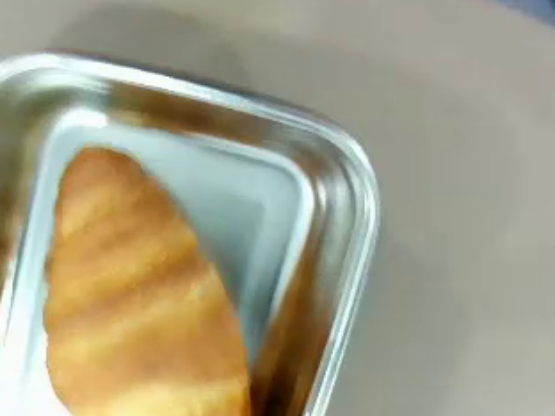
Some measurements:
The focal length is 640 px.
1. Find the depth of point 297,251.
Roughly 23.3 centimeters from the viewpoint.
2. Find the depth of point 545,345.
Roughly 25.4 centimeters from the viewpoint.
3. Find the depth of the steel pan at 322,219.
Roughly 22.6 centimeters from the viewpoint.
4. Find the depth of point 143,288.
Roughly 19.3 centimeters from the viewpoint.
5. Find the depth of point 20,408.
Roughly 23.1 centimeters from the viewpoint.
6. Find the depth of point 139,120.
Roughly 22.2 centimeters from the viewpoint.
